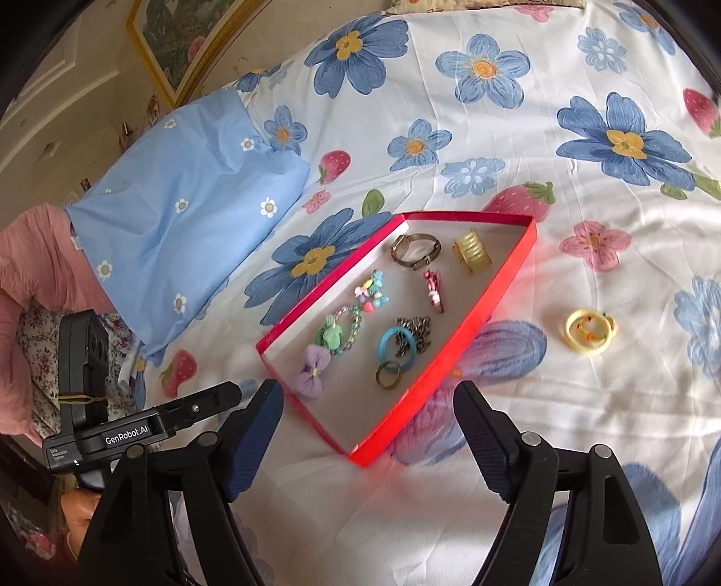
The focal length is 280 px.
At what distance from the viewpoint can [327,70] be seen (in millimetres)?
462

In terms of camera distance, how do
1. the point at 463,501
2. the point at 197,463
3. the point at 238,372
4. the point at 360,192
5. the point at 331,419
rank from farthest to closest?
the point at 360,192
the point at 238,372
the point at 331,419
the point at 463,501
the point at 197,463

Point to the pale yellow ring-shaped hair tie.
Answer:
[589,332]

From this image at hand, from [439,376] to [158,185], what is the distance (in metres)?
0.83

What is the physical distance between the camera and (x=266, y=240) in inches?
24.01

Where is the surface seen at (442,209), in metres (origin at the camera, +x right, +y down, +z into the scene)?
(0.118, -0.153, 0.399)

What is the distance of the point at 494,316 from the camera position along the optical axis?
0.21 meters

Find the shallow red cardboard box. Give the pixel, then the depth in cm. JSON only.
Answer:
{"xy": [487, 307], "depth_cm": 20.6}

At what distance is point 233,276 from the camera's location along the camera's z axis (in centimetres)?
57.8

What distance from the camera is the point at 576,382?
0.440 feet

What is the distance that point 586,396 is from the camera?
0.12 metres

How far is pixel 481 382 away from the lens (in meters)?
0.17

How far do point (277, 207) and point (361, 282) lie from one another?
1.386 ft

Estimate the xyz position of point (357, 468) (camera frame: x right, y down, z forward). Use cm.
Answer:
(-0.6, 10.6, 16.3)

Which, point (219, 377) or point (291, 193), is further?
point (291, 193)

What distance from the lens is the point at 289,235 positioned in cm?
57.2

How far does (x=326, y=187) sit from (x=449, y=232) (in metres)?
0.41

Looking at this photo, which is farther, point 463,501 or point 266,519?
point 266,519

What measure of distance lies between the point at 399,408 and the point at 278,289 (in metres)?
0.34
